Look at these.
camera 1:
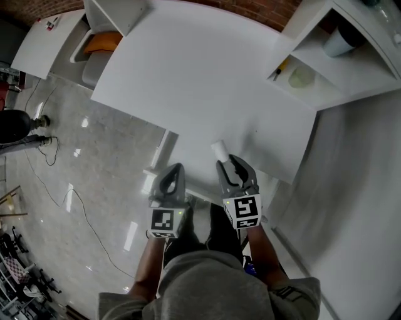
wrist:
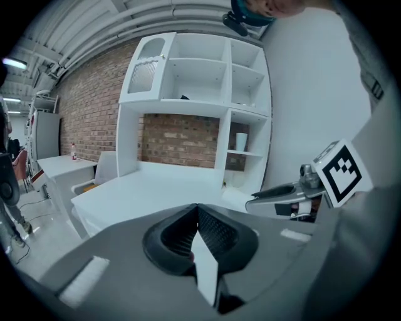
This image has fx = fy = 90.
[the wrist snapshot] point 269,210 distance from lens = 0.121 metres
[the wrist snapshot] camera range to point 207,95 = 0.719 metres
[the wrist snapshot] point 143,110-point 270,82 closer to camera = point 143,110
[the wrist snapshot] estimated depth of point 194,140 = 0.851 metres
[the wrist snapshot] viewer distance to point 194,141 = 0.852 metres
